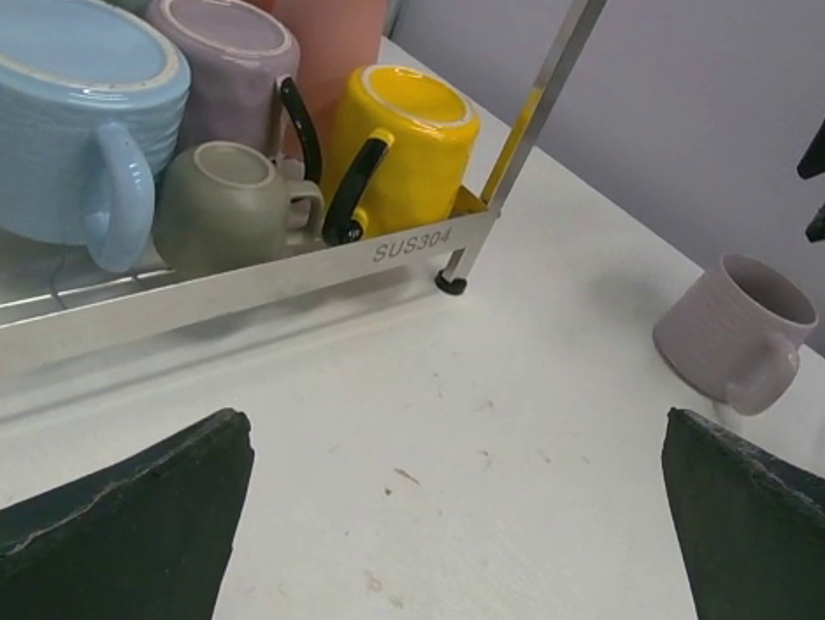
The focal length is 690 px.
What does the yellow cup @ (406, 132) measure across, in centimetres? Around 7.9 cm across.
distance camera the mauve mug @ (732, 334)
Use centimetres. Close to 51.3 cm.
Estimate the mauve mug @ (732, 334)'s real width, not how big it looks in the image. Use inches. Just about 4.0 in.
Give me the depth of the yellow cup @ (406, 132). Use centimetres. Depth: 37.6 cm.
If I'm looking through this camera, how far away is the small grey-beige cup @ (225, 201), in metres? 0.328 m or so.
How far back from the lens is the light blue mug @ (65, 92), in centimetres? That's 28.0 cm.
